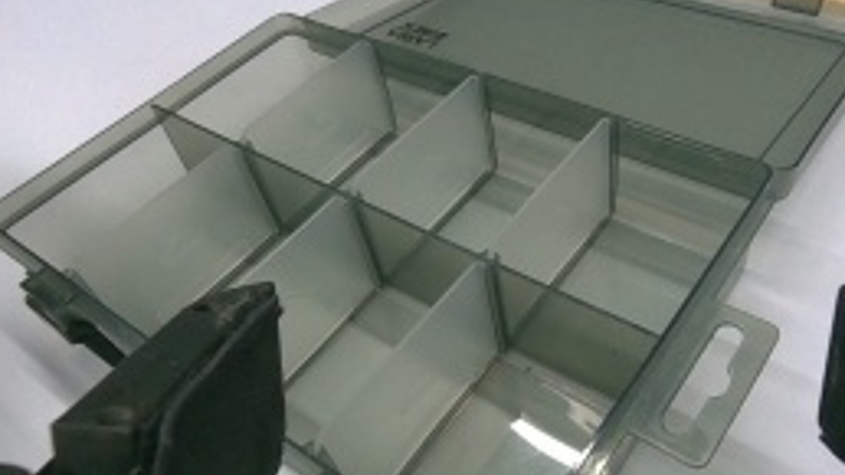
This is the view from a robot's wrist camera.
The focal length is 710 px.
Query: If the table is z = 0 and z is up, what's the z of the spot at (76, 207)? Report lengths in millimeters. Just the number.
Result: 28
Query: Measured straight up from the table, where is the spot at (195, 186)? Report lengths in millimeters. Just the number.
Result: 38
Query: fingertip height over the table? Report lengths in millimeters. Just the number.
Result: 84
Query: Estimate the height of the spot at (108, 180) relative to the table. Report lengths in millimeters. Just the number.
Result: 28
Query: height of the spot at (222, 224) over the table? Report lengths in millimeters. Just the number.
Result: 21
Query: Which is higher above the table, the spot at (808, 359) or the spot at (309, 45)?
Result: spot at (309, 45)
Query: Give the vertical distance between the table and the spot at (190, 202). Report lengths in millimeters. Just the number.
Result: 34
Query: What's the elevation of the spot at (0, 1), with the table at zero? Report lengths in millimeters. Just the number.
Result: 0
